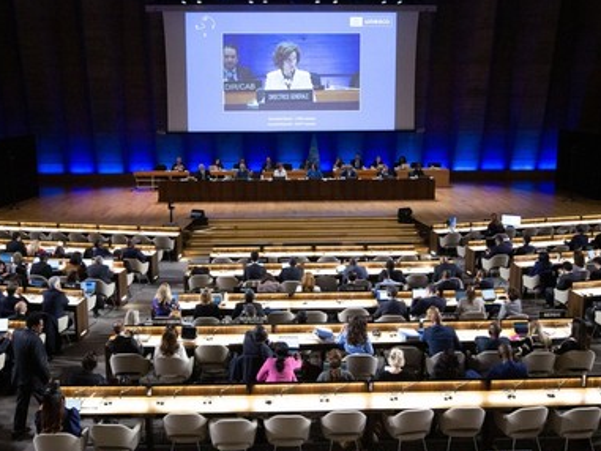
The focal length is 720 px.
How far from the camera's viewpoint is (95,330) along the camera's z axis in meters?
12.1

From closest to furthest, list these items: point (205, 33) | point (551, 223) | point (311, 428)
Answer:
1. point (311, 428)
2. point (551, 223)
3. point (205, 33)

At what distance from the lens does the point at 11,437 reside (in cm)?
831

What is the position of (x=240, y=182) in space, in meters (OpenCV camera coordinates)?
(-1.72, -1.25, 20.62)

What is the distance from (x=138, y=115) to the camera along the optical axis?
23.5 m

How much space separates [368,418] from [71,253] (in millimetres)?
8224

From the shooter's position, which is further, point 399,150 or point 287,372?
point 399,150

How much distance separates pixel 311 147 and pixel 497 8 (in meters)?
7.50

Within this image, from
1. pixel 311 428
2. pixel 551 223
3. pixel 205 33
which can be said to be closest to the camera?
pixel 311 428

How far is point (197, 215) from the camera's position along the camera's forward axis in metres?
18.1

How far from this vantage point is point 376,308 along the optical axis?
10707mm

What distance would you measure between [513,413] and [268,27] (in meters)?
16.6

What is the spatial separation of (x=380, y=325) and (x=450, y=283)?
86.2 inches

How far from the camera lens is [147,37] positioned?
22.6 m

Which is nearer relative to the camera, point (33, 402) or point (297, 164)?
point (33, 402)

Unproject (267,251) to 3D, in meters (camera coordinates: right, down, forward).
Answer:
(-0.73, 0.56, 15.96)

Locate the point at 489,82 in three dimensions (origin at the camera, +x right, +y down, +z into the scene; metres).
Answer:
(6.30, -4.77, 24.04)

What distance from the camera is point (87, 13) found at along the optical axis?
22030 mm

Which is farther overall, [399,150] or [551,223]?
[399,150]

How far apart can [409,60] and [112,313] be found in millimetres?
13310

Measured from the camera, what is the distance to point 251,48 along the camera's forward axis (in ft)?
70.9

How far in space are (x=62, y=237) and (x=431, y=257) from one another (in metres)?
7.82

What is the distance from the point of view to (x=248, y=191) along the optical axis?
2072 cm
